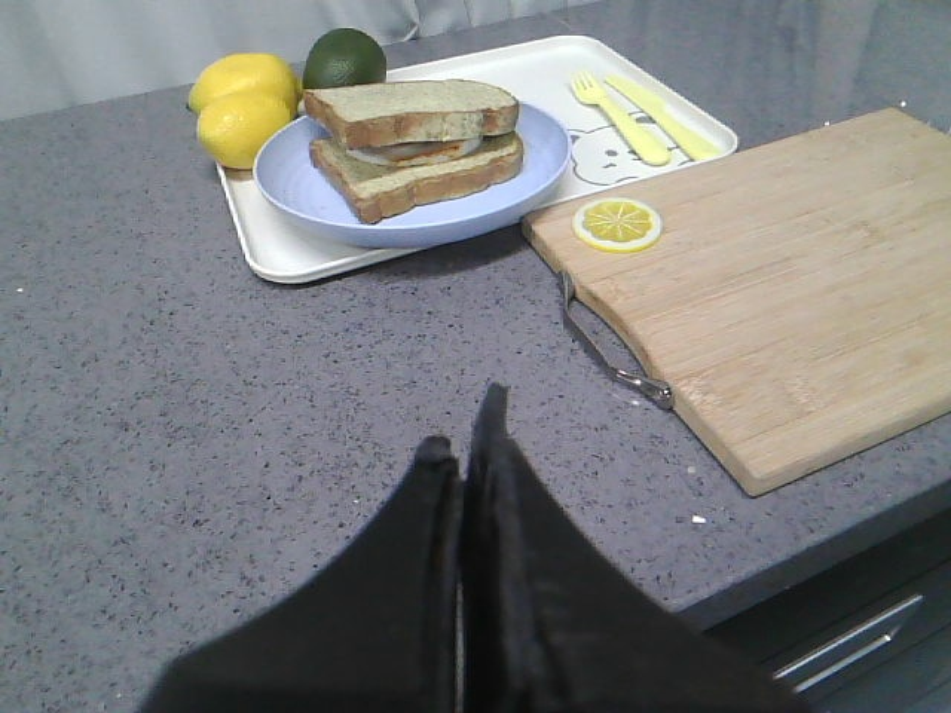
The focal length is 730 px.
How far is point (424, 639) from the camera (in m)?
0.061
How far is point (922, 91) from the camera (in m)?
0.634
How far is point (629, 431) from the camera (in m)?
0.371
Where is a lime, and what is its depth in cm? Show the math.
Pixel: (343, 55)
Opposite edges: (308, 58), (385, 58)
Span in the image = 385 - 308 = 77 px
Actual span ~ 6.4 cm
Distance = focal length * actual span / span in the image = 730 * 6.4 / 77 = 60.7 cm
